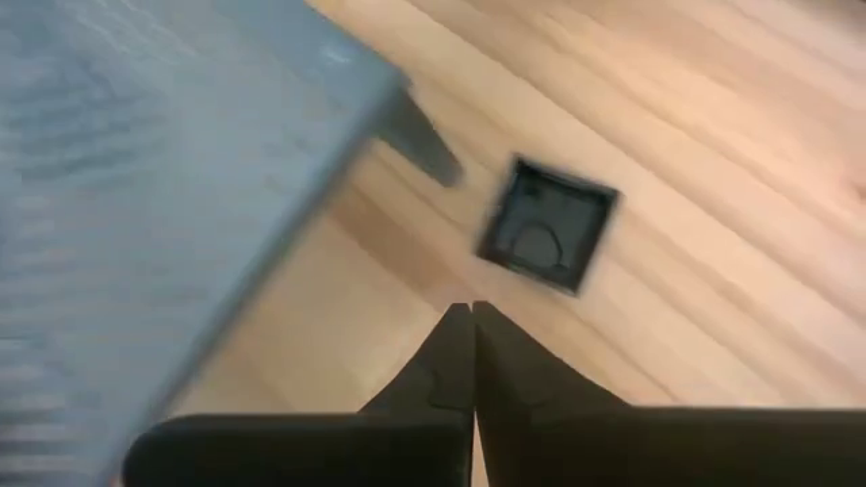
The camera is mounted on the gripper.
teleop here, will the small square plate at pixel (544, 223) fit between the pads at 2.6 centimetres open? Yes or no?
No.
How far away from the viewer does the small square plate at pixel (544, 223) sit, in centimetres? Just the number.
25.3
